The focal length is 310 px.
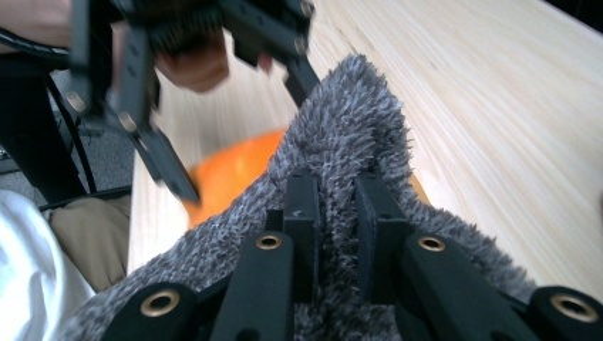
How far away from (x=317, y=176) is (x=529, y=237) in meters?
0.226

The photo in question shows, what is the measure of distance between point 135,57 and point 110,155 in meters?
1.251

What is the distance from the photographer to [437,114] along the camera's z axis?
1.052 ft

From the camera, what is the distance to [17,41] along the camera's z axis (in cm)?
27.3

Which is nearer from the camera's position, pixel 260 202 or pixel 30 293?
pixel 260 202

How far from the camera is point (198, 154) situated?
28.8 centimetres

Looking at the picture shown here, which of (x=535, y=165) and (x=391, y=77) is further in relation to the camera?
(x=391, y=77)

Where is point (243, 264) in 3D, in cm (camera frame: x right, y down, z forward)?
(-1.1, 1.8, 6.1)

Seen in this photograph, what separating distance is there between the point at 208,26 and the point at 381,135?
0.117 meters

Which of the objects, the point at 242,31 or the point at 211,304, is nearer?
the point at 211,304

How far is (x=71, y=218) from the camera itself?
32.8cm

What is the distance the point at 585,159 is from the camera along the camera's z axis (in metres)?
0.282

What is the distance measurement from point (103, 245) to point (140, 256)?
126 mm

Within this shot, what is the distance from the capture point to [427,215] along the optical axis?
97 mm

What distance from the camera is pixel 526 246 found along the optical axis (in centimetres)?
23.0

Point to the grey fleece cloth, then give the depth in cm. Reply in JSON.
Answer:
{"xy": [356, 121], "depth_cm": 9.5}

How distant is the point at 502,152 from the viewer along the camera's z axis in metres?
0.288

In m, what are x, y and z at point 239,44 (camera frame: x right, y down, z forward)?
(-0.034, -0.070, 0.170)
